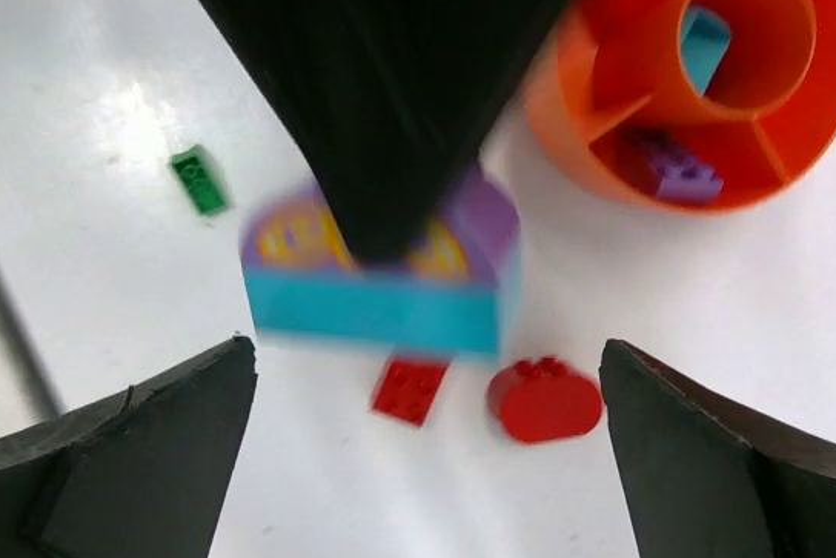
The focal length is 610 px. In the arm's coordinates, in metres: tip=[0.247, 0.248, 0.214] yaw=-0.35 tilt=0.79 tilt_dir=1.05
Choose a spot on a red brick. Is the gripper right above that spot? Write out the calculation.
Red brick: pixel (409, 388)
Going straight down, the gripper lands at: (425, 351)
Error right in the picture ≈ 0.014 m (as if seen from straight overhead; perspective puts the point's pixel left of the landing spot)
Error up in the picture ≈ -0.063 m
Picture right, in the arm's axes = (cos(yaw), sin(yaw)) = (cos(-0.35), sin(-0.35)) = (0.939, -0.343)
Picture up, in the arm's axes = (-sin(yaw), cos(yaw)) = (0.343, 0.939)
Move = error right × picture right + error up × picture up = 0.014 × (0.939, -0.343) + (-0.063) × (0.343, 0.939) = (-0.008, -0.064) m
New position = tip + move = (0.247, 0.248) + (-0.008, -0.064) = (0.239, 0.184) m
Distance to move = √((-0.008)² + (-0.064)²) = 0.064 m
Lined up (within 0.02 m)? 0.064 ≥ 0.02, so no
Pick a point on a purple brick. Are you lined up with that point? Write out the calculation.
Purple brick: pixel (666, 165)
Going straight down, the gripper lands at: (425, 351)
Error right in the picture ≈ 0.134 m
Error up in the picture ≈ 0.059 m
Picture right, in the arm's axes = (cos(yaw), sin(yaw)) = (cos(-0.35), sin(-0.35)) = (0.939, -0.343)
Picture up, in the arm's axes = (-sin(yaw), cos(yaw)) = (0.343, 0.939)
Move = error right × picture right + error up × picture up = 0.134 × (0.939, -0.343) + 0.059 × (0.343, 0.939) = (0.146, 0.009) m
New position = tip + move = (0.247, 0.248) + (0.146, 0.009) = (0.393, 0.257) m
Distance to move = √(0.146² + 0.009²) = 0.146 m
Lined up (within 0.02 m)? 0.146 ≥ 0.02, so no
